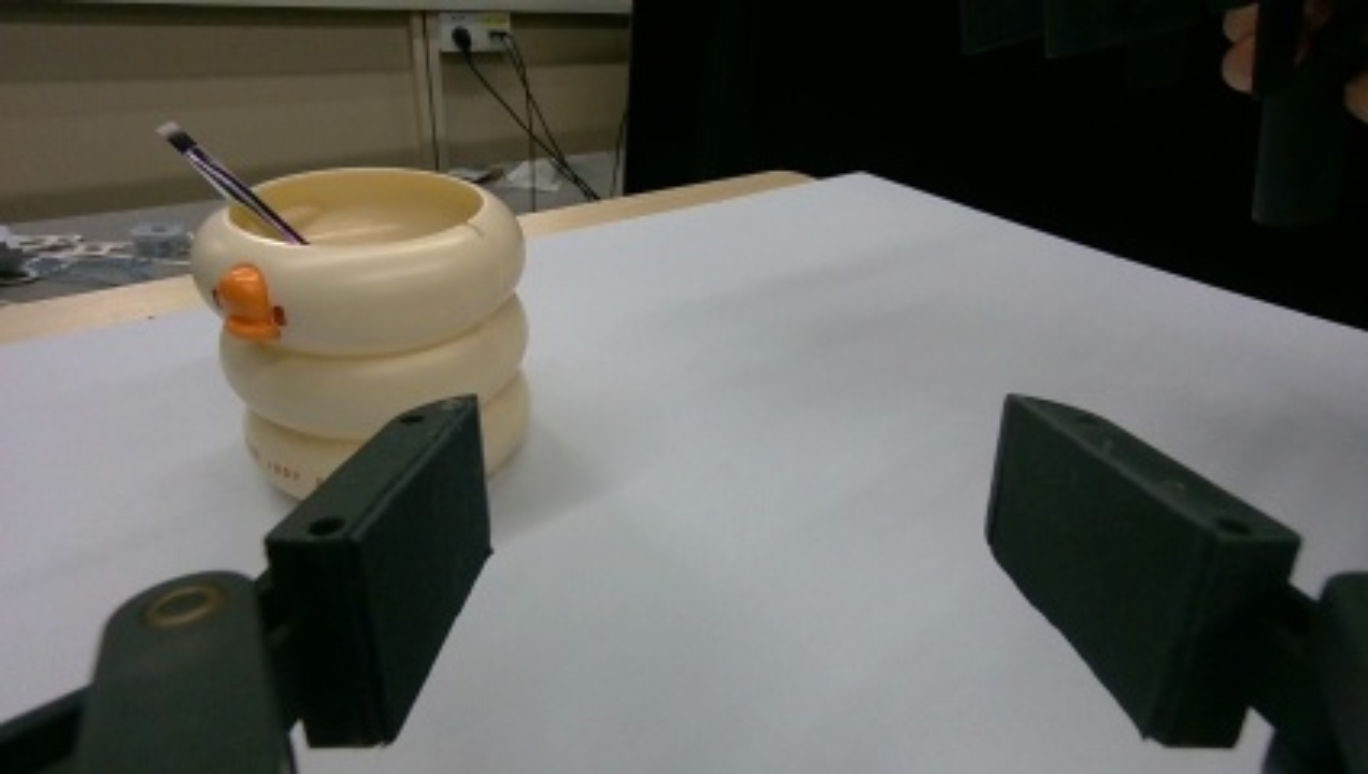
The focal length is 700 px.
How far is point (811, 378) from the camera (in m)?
0.37
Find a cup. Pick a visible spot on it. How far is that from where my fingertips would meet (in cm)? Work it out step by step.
Where the fingertips would meet: at (744, 433), depth: about 11.4 cm
Cup: at (362, 324), depth: about 20.9 cm
Forward = object depth - fingertip depth = 20.9 - 11.4 = 9.5 cm
Right of the fingertips: about -10.6 cm
Down from the fingertips: about -2.6 cm
Distance = sqrt(forward^2 + right^2 + down^2) = sqrt(9.5^2 + (-10.6)^2 + (-2.6)^2) = 14.5 cm
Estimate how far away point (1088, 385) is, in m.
0.40
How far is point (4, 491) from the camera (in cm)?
24.3
